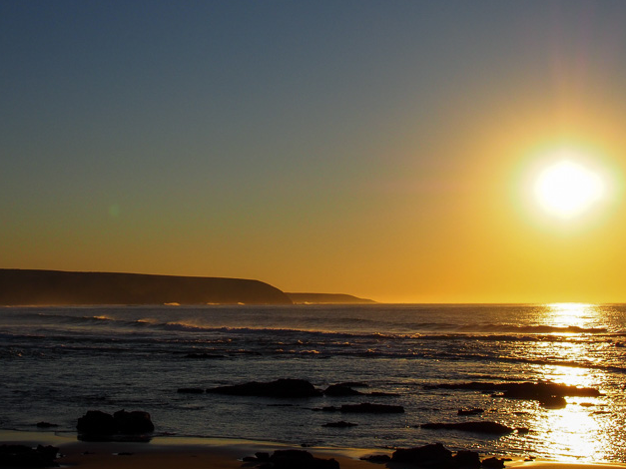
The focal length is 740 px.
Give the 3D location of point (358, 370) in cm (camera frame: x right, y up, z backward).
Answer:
(216, -651, -3573)

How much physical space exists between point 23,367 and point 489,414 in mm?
20663

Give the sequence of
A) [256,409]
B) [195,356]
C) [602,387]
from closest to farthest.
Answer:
1. [256,409]
2. [602,387]
3. [195,356]

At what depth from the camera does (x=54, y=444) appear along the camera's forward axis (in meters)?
15.3

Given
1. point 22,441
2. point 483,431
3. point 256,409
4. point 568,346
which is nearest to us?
point 22,441

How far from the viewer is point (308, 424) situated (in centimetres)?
1963

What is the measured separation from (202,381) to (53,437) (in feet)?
43.0

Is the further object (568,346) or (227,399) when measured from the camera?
(568,346)

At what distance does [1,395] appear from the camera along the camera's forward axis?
76.0 feet

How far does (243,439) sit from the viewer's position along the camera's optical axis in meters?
16.9

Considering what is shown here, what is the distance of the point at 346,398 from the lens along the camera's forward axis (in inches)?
989

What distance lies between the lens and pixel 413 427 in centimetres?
1927

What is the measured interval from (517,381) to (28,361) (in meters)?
22.5

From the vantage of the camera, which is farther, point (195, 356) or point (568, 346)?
point (568, 346)

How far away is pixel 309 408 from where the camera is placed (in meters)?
22.8

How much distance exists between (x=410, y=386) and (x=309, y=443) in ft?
42.4

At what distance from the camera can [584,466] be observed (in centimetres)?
1405

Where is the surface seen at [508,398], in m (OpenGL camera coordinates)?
(6.63, -5.59, -25.72)

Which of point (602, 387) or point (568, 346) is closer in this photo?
point (602, 387)

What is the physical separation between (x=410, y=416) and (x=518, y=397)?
633 centimetres

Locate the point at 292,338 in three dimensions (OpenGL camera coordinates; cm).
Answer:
(-183, -892, -6350)

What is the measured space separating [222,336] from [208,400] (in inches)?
1663

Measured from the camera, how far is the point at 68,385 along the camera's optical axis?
2649 centimetres
